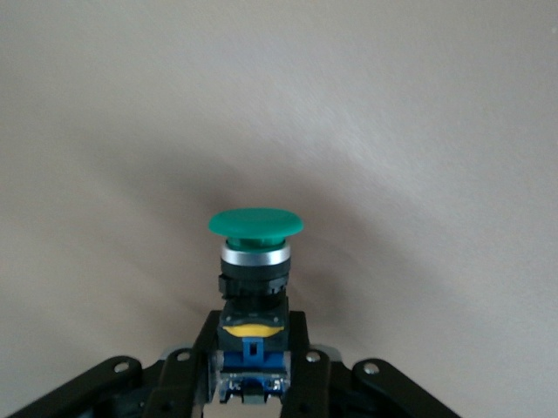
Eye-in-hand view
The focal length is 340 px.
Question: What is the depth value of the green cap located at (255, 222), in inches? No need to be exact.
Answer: About 5 inches.

